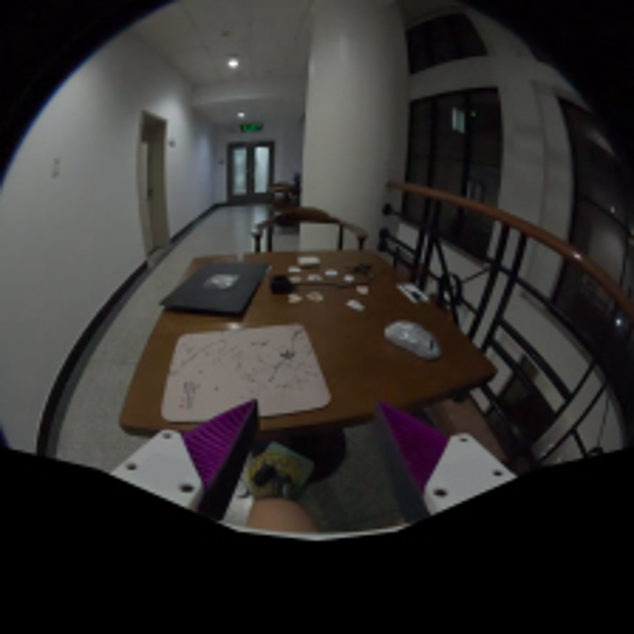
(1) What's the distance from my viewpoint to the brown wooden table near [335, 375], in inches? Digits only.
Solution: 16.0
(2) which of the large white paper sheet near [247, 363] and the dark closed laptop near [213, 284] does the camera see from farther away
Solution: dark closed laptop
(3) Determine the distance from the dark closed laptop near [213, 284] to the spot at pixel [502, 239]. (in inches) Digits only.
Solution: 41.0
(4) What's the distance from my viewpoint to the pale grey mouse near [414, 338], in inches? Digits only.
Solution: 18.0
